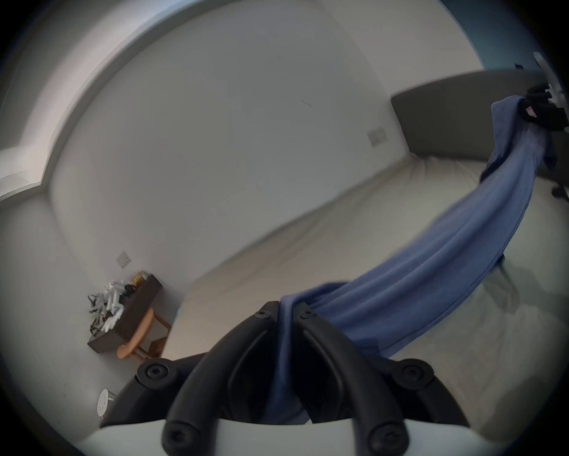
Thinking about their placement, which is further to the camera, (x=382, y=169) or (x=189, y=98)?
(x=382, y=169)

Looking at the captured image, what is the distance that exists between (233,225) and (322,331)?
1.06 m

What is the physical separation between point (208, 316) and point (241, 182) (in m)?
0.76

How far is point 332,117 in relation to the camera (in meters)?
0.93

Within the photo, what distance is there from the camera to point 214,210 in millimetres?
1024

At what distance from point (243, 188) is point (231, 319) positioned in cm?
72.2

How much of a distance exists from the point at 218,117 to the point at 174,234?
80.5cm

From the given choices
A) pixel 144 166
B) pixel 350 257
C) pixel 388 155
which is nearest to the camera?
pixel 350 257

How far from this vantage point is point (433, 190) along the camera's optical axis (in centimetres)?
61.2

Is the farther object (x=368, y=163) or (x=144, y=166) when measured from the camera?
(x=368, y=163)

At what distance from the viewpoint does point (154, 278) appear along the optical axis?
108.6 centimetres

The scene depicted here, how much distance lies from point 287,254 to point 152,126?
1.15m

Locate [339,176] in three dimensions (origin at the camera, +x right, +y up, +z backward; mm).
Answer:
(359, 341, -1074)

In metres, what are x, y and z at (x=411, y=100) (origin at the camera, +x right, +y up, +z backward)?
(0.818, 0.825, -0.712)

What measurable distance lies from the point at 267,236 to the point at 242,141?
0.62 m

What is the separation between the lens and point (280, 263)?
800 mm

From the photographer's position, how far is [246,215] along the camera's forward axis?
1.07 m

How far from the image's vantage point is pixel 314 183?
3.502ft

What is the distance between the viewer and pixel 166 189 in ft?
3.03

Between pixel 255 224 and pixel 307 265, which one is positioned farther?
pixel 255 224

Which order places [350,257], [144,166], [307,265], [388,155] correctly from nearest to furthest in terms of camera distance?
1. [350,257]
2. [307,265]
3. [144,166]
4. [388,155]

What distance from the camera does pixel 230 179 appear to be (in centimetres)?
97.9

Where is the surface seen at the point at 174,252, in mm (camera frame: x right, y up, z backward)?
(-780, -173, -1069)
